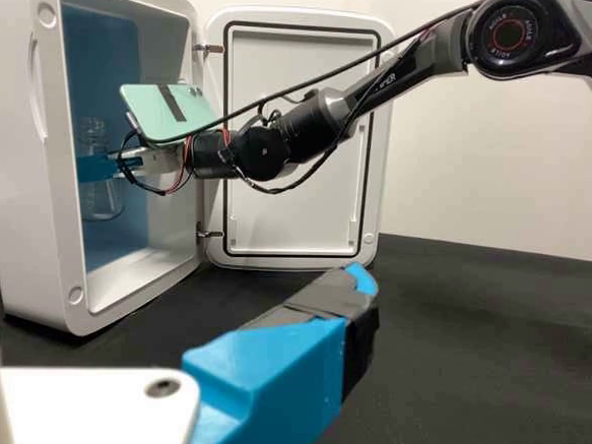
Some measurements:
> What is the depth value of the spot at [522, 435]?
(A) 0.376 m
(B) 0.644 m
(A)
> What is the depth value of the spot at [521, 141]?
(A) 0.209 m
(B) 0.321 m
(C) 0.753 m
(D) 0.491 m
(C)
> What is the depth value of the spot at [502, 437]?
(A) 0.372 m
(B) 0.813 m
(A)
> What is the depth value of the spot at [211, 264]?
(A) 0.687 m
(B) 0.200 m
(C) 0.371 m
(A)
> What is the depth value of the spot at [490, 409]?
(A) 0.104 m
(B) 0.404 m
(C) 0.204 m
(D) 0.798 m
(B)
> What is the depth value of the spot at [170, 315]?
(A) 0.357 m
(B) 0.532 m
(B)
